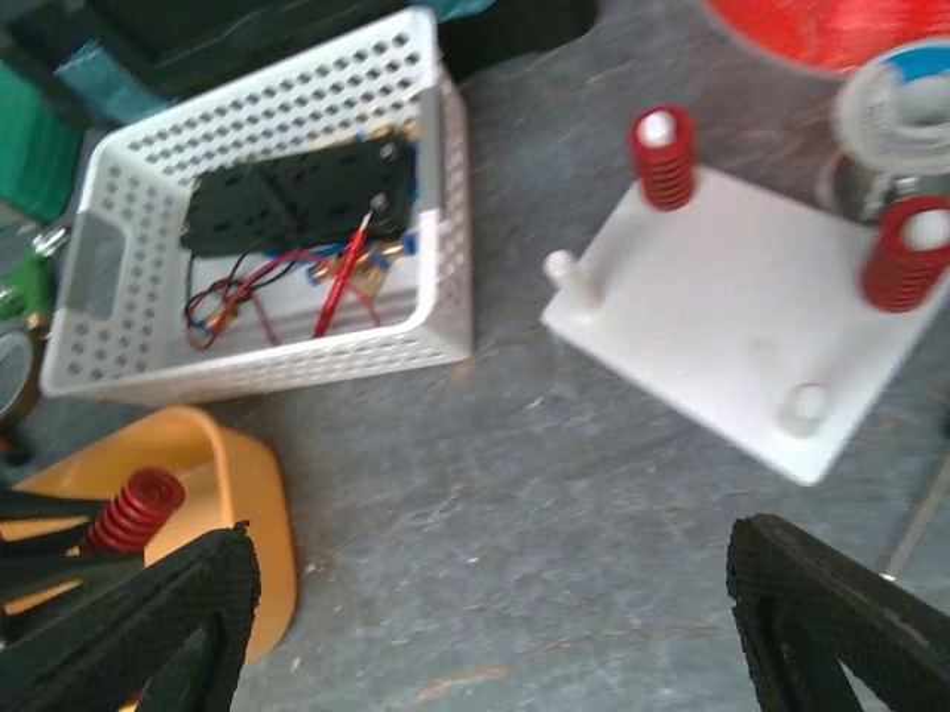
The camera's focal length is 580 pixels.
Find: distance between gripper tips and the white basket near (116, 347). Measure in millimeters. Say it as you would aloud. -> four hundred twenty millimetres
Find: distance between gripper tips and the red tubing reel near (150, 497). Measure in millimeters. Say it as you would aloud. -> two hundred forty-one millimetres
